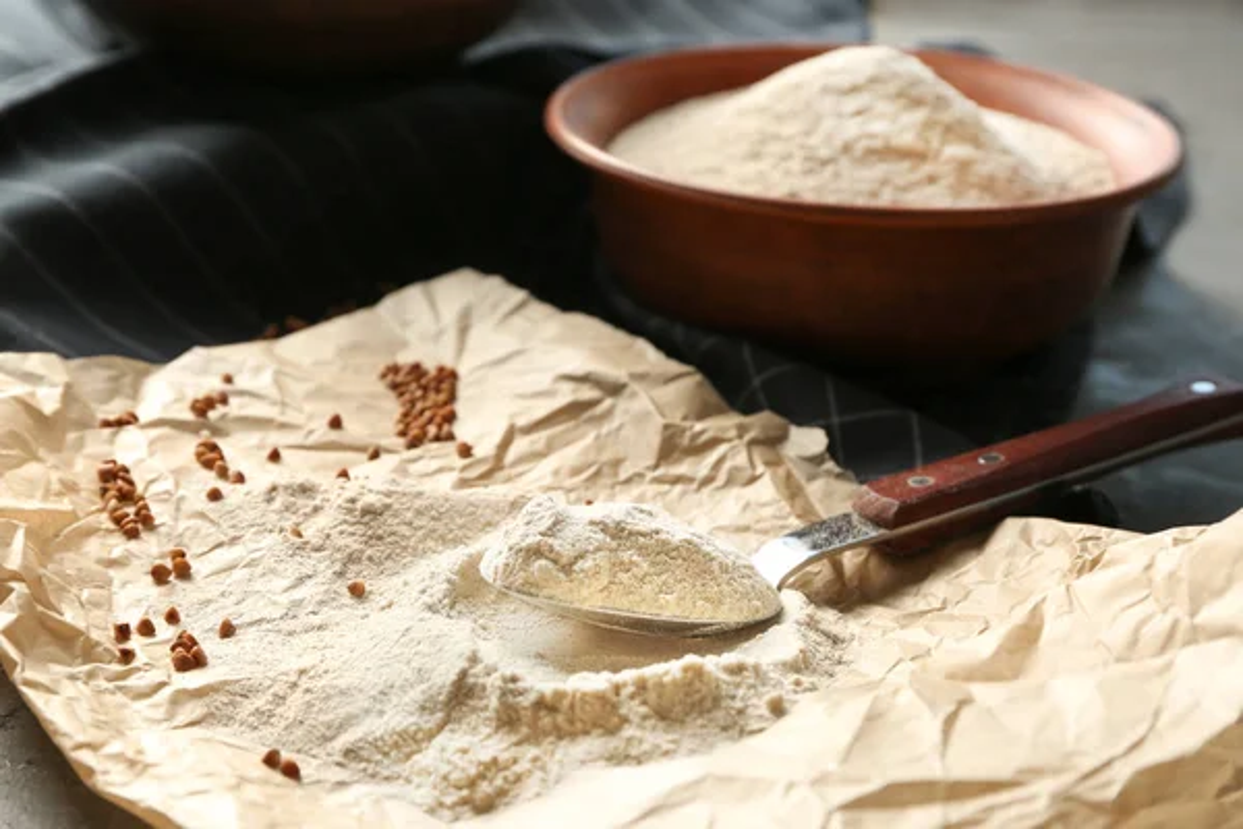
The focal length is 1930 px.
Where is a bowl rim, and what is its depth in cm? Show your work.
Location: (842, 210)
Edge pixels: (550, 123), (1177, 166)
Size in pixels = sqrt((1177 - 550)^2 + (166 - 123)^2) = 628 px
Physical size: about 17.1 cm
Distance = focal length * physical size / size in pixels = 1930 * 17.1 / 628 = 52.6 cm
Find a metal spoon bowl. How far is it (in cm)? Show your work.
Location: (634, 618)
Edge pixels: (483, 579), (779, 614)
Size in pixels = sqrt((779 - 483)^2 + (614 - 579)^2) = 298 px
Physical size: about 6.4 cm
Distance = focal length * physical size / size in pixels = 1930 * 6.4 / 298 = 41.4 cm
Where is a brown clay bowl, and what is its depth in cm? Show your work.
Location: (862, 251)
Edge pixels: (595, 202), (1123, 239)
Size in pixels = sqrt((1123 - 595)^2 + (239 - 202)^2) = 529 px
Physical size: about 14.2 cm
Distance = focal length * physical size / size in pixels = 1930 * 14.2 / 529 = 51.8 cm
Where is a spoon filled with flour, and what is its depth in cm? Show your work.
Location: (626, 570)
Edge pixels: (494, 544), (779, 602)
Size in pixels = sqrt((779 - 494)^2 + (602 - 544)^2) = 291 px
Physical size: about 6.3 cm
Distance = focal length * physical size / size in pixels = 1930 * 6.3 / 291 = 41.8 cm
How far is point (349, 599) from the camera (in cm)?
42.8
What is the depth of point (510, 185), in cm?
64.8
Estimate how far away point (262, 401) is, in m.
0.505
